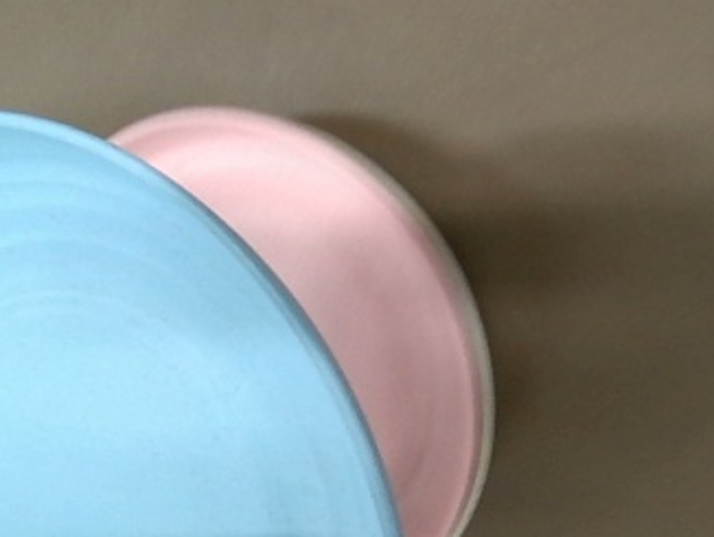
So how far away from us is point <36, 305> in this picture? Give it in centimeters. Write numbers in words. nineteen centimetres
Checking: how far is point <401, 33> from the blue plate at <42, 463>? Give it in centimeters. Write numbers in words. eighteen centimetres
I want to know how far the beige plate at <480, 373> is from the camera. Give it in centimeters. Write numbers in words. twenty-six centimetres
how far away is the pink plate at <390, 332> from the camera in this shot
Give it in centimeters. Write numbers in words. twenty-seven centimetres
